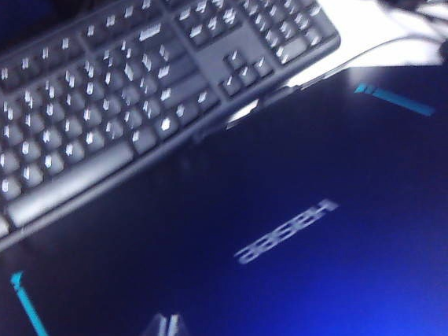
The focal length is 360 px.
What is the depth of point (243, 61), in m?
0.342
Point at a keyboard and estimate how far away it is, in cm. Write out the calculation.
Pixel: (66, 116)
Endpoints: (65, 24), (147, 166)
Apparent span = √((147 - 65)² + (166 - 24)²) = 164 px
True span ≈ 14.6 cm
Distance = focal length · true span / apparent span = 360 · 14.6 / 164 = 32.0 cm
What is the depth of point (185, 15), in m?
0.340
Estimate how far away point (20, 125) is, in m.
0.296
